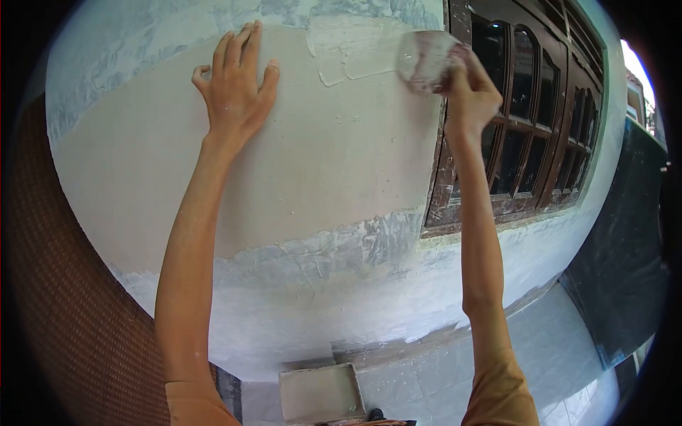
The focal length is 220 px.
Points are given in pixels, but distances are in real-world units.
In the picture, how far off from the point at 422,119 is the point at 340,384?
3.209 ft

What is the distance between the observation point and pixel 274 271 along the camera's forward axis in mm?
455

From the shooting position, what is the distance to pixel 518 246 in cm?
59.2

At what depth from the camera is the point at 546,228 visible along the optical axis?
23.05 inches

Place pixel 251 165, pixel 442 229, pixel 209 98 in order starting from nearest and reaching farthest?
pixel 209 98 < pixel 251 165 < pixel 442 229

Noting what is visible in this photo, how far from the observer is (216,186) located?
196 millimetres

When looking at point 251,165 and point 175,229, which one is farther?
point 251,165

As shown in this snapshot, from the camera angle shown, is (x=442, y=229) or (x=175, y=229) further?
(x=442, y=229)

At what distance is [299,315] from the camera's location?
58.8 cm

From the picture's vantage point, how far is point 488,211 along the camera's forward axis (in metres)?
0.232

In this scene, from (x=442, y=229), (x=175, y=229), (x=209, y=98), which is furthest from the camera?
(x=442, y=229)

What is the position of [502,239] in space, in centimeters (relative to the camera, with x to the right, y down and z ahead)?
(50.0, 6.6, 53.6)

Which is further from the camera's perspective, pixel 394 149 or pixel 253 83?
pixel 394 149

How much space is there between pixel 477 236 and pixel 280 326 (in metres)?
0.615

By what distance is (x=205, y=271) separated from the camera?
0.619ft

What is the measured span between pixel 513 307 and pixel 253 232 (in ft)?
5.662

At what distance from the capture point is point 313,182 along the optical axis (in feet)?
1.130

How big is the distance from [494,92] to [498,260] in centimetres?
22.0

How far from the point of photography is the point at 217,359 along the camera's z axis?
780mm

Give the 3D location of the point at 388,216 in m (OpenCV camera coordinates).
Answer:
(0.091, -0.003, 0.411)

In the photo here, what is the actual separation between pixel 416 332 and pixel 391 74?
3.219 ft

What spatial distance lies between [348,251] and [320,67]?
342mm

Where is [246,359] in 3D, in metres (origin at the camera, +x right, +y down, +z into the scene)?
(-0.452, 0.677, 0.812)
